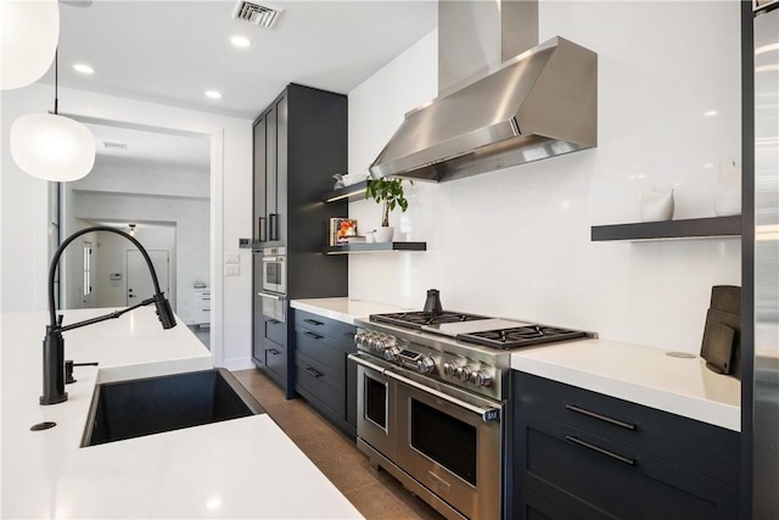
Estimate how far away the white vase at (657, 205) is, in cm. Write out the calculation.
Edges: (640, 206), (674, 206)
Actual size ≈ 12.5 cm
Size in the image = 674 - 640 = 34 px
Focal length ≈ 430 px
Depth = focal length * actual size / size in the image = 430 * 12.5 / 34 = 158.1 cm
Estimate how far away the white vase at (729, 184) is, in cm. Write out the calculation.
Edges: (728, 161), (728, 215)
Actual size ≈ 17.1 cm
Size in the image = 215 - 161 = 54 px
Depth = focal length * actual size / size in the image = 430 * 17.1 / 54 = 136.2 cm
